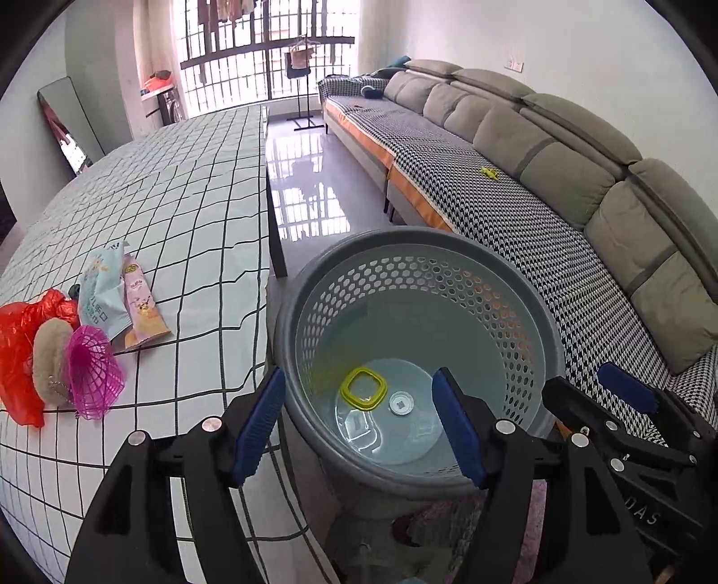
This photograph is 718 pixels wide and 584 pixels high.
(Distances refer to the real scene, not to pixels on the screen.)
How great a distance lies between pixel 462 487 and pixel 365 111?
2.05 metres

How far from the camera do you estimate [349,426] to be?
39.7cm

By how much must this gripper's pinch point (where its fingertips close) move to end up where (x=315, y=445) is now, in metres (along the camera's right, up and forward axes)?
(-0.028, -0.058, 0.028)

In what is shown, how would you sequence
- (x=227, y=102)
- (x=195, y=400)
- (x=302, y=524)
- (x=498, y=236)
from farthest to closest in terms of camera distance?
(x=227, y=102) → (x=498, y=236) → (x=195, y=400) → (x=302, y=524)

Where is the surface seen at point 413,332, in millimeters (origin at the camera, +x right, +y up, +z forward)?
(79, -45, 392)

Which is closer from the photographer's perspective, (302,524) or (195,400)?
(302,524)

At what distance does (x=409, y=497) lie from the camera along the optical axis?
0.457 ft

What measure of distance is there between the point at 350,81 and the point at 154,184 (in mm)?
2466

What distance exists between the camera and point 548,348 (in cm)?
21.5

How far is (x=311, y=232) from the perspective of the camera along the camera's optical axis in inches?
56.47

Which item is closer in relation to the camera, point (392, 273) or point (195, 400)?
point (195, 400)

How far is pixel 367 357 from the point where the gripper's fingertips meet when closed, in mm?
318

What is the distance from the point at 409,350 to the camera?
1.425 feet

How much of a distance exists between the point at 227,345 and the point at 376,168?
55.17 inches

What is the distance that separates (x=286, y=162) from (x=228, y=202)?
207.9 cm

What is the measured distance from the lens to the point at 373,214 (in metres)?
1.55

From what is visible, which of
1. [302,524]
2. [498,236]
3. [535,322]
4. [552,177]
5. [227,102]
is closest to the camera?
[302,524]

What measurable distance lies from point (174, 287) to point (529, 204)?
1.14 meters

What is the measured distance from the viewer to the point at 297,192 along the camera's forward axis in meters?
1.70

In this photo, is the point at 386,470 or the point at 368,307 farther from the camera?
the point at 368,307

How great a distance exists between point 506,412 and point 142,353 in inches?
13.43

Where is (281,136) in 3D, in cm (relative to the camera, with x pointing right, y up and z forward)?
(-83.3, 174.8, 247.0)

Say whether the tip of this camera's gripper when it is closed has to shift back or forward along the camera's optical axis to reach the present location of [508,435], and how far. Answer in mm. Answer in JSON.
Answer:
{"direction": "back", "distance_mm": 64}

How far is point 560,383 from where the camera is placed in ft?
0.34

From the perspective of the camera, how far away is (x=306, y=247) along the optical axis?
53.30 inches

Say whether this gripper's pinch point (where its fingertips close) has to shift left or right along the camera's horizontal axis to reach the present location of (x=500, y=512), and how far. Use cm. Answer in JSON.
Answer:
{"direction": "right", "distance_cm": 3.2}

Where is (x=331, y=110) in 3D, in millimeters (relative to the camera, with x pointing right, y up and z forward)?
(-223, 1541, 1837)
